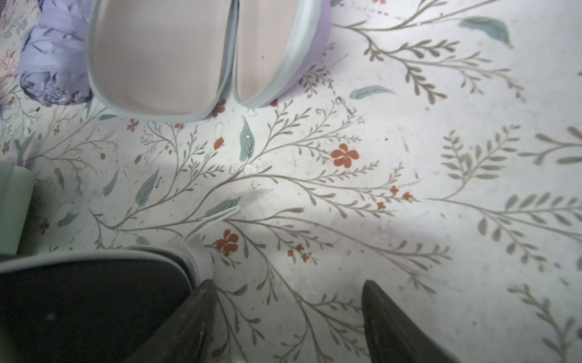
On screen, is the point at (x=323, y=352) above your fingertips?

No.

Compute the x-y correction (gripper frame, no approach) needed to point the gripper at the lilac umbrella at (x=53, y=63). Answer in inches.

To line the gripper up with the lilac umbrella at (x=53, y=63) in its own frame, it should move 8.8 inches left and 3.6 inches up.

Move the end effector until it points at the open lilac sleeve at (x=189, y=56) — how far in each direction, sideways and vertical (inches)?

To face the open lilac sleeve at (x=189, y=56) head-on, the hand should translate 3.2 inches left and 3.8 inches up.

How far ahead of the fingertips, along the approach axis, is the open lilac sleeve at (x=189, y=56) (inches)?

Moving straight along its axis, the tool tip reaches the level of the open lilac sleeve at (x=189, y=56) after 4.9 inches.

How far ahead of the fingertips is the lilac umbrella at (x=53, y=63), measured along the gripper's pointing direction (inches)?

The lilac umbrella at (x=53, y=63) lies ahead of the gripper tips, along the gripper axis, by 6.0 inches.

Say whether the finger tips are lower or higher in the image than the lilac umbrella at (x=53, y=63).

The finger tips are lower in the image.

